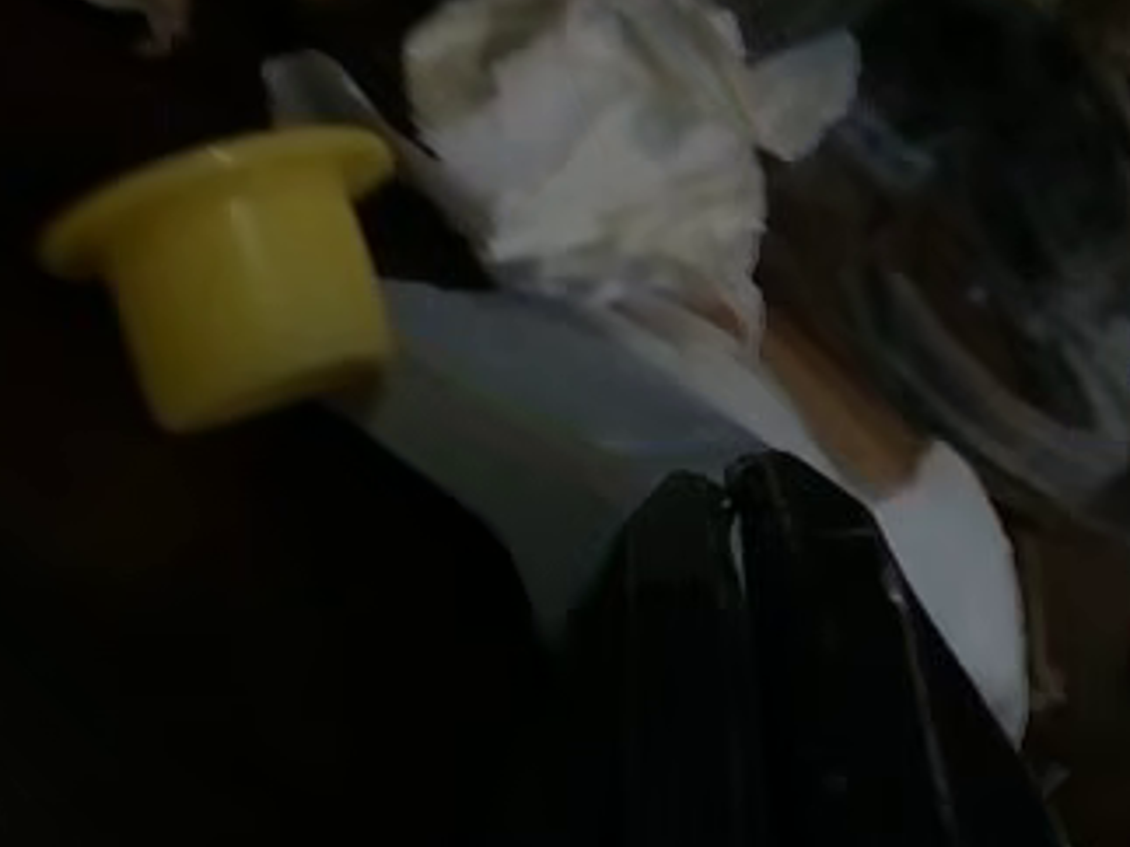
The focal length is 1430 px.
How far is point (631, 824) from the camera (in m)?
0.067
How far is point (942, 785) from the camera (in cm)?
6.9
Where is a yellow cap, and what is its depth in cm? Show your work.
Pixel: (229, 257)
Edge pixels: (197, 148), (271, 407)
Size in pixels = √((271 − 197)² + (407 − 148)²) = 269 px
Physical size ≈ 2.4 cm
Distance = focal length × physical size / size in pixels = 1430 × 2.4 / 269 = 12.8 cm
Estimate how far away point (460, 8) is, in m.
0.173
